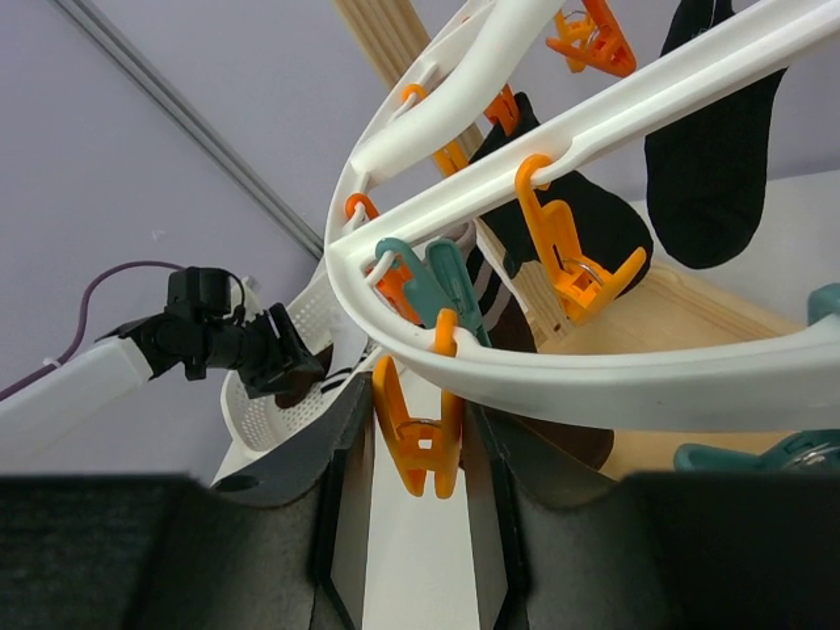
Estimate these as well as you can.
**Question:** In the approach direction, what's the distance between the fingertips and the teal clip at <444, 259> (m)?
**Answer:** 0.040 m

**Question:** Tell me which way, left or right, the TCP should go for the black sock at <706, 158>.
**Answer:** Right

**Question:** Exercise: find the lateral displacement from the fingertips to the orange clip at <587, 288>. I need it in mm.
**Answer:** Right: 56 mm

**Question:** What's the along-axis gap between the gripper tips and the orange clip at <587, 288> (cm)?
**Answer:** 3.6 cm

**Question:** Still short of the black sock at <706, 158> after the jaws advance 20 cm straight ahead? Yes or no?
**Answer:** No

